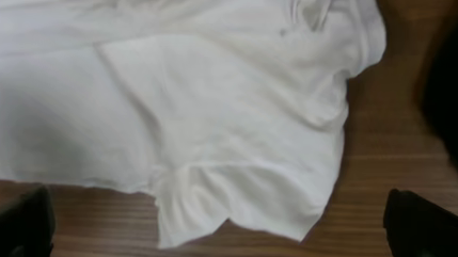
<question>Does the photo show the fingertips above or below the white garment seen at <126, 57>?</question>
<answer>below</answer>
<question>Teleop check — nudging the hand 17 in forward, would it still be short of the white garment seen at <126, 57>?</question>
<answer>no</answer>
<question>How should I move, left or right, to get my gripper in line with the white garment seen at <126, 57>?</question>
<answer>left</answer>
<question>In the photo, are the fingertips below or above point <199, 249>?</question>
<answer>above</answer>
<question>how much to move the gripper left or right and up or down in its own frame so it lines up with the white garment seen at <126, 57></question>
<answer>left: 4.4 in, down: 2.6 in</answer>
